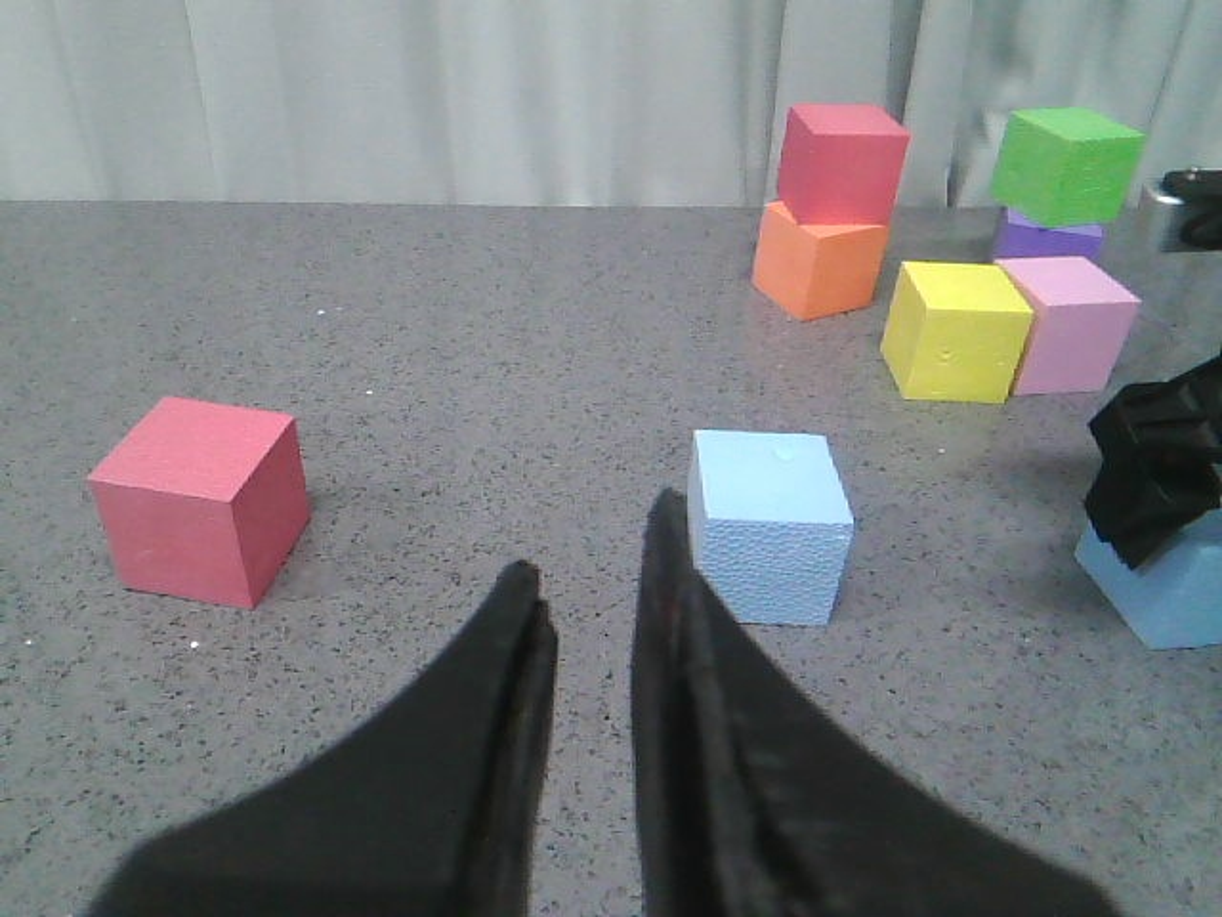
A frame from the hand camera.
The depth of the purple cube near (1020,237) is 25.0 inches.
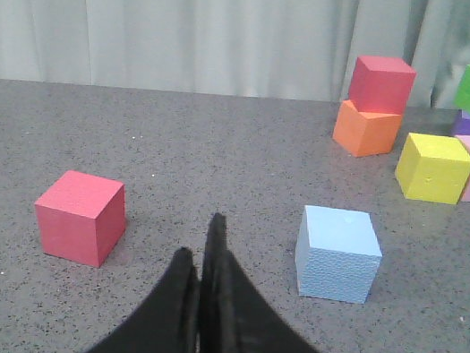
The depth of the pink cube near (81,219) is 15.2 inches.
